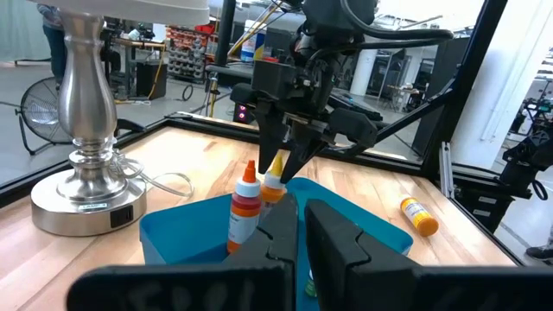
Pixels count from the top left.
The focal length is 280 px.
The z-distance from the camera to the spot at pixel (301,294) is 12.8in.
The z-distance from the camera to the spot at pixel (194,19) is 12.5in.
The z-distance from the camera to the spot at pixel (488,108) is 131.7in.
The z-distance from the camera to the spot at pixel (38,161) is 80.9in.
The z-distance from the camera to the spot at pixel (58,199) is 14.7in.
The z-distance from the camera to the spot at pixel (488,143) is 134.3in.
